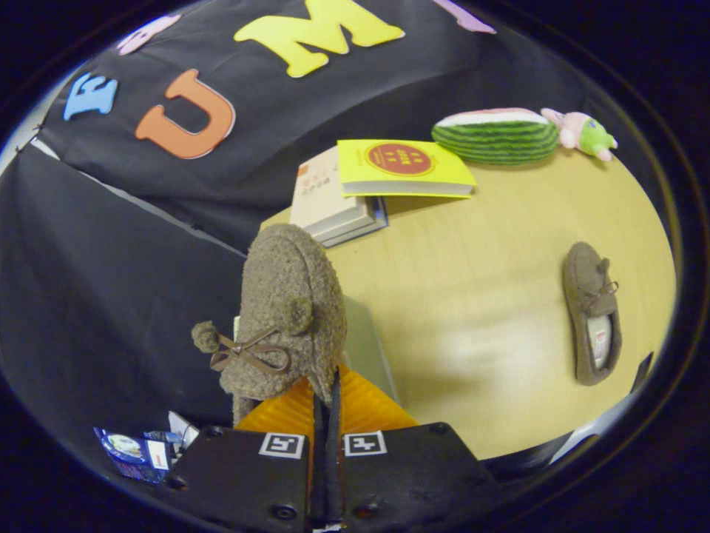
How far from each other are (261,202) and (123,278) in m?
0.637

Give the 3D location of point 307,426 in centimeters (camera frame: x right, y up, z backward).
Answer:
(-1.7, -7.3, -7.6)

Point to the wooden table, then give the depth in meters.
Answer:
(481, 296), 0.351 meters

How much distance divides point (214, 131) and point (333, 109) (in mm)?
322

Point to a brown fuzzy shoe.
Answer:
[288,311]

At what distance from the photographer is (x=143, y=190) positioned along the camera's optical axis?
0.575 meters

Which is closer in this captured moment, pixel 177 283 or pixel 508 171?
pixel 508 171

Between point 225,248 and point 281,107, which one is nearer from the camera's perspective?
point 281,107

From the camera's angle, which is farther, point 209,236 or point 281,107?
point 209,236

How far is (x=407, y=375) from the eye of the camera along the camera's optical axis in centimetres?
35.5

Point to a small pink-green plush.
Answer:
(583, 133)

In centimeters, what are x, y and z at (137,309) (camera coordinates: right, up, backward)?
(-81.8, -17.8, -63.0)

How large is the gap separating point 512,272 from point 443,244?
145 millimetres

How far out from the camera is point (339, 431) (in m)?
0.072

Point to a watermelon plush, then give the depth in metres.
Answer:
(495, 137), 0.338 metres

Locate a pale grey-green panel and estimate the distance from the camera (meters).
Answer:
(367, 340), 0.373 meters

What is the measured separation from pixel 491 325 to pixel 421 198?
1.097ft

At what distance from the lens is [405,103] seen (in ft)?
1.528

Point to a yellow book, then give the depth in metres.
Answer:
(401, 169), 0.424 metres

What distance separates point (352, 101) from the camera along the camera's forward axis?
1.510 feet

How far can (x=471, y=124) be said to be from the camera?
0.348m

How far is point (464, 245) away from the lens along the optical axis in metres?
0.406

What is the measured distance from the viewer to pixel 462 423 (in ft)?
0.861
